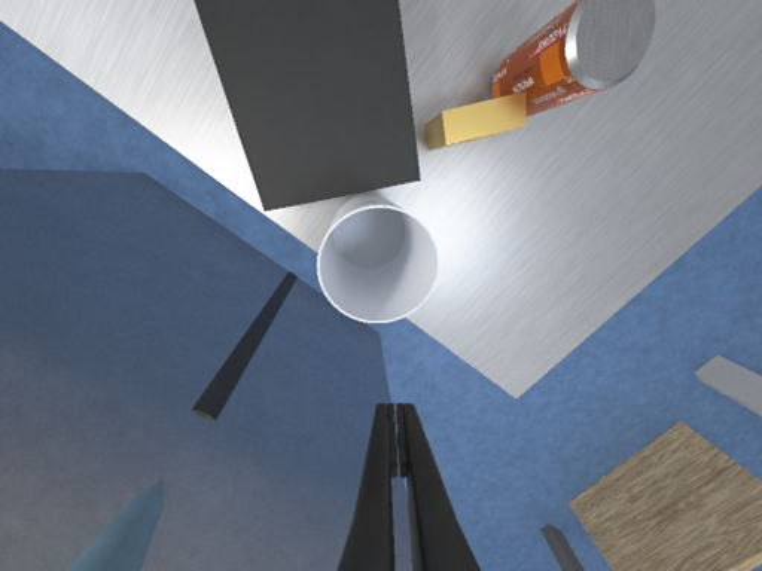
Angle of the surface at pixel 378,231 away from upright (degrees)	90 deg
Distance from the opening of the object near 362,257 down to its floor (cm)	15 cm
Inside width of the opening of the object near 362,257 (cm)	9 cm
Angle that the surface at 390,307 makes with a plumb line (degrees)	0 deg
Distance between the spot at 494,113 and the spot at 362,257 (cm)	21 cm
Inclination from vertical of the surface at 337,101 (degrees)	90 deg
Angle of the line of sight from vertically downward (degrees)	21 deg
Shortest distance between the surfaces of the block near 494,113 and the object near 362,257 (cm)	7 cm
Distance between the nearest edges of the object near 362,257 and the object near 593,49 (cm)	15 cm
